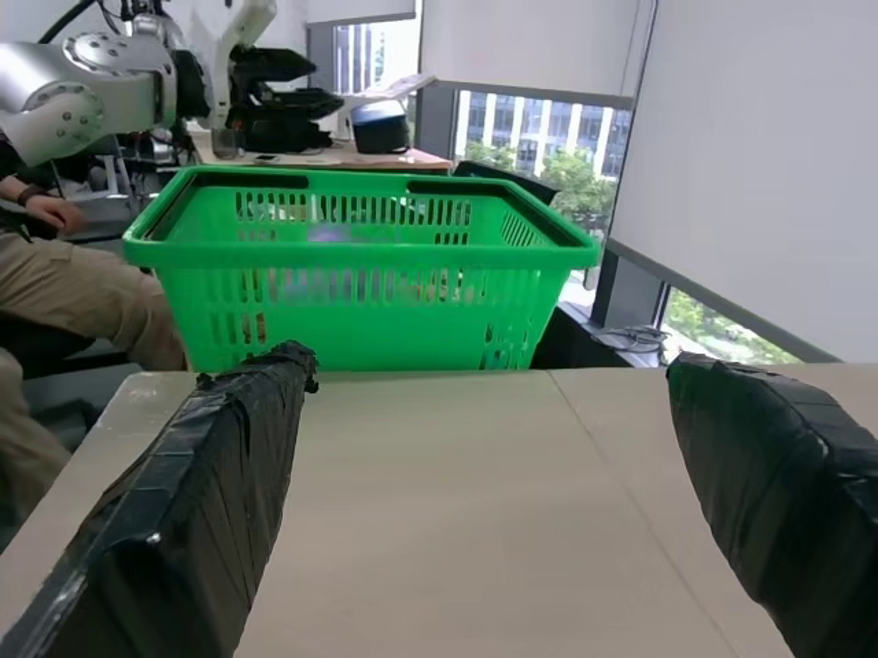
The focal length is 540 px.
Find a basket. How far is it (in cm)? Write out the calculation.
Location: (386, 270)
Edges: (154, 269), (571, 269)
Apparent size = 571 - 154 = 417 px
True size ≈ 32.6 cm
Distance = focal length × true size / apparent size = 540 × 32.6 / 417 = 42.2 cm
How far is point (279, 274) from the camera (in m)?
0.421
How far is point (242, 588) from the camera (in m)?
0.071
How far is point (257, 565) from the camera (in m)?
0.076
